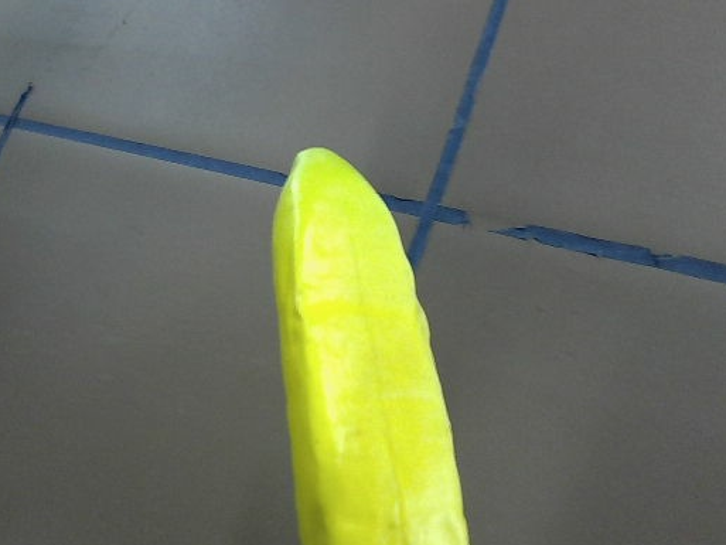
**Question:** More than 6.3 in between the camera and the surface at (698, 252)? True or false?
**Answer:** true

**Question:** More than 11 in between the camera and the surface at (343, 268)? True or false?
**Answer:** false

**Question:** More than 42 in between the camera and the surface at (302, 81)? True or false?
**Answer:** false

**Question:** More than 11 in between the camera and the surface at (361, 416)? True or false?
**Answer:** false

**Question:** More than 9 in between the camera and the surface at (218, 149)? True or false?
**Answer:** true

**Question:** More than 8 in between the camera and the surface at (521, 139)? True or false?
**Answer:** true

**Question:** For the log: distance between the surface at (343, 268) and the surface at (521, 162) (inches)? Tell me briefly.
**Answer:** It's about 10.5 in.

